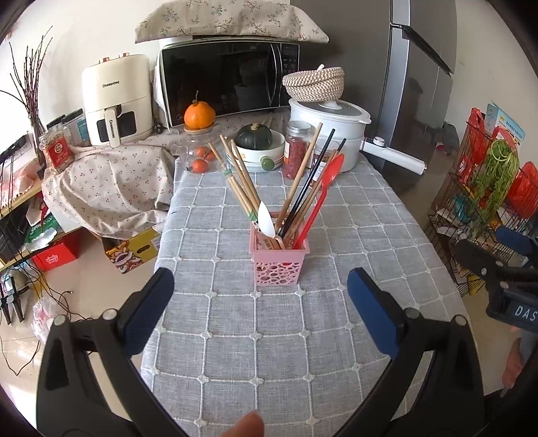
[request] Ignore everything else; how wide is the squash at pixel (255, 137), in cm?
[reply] 9.8 cm wide.
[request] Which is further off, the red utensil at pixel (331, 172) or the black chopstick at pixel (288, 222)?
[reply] The black chopstick is farther.
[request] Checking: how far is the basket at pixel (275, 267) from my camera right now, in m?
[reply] It's roughly 0.286 m from the lens.
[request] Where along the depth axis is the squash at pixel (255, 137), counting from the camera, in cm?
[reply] Roughly 51.6 cm.
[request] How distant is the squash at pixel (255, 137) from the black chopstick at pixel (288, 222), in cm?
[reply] Approximately 31.6 cm.
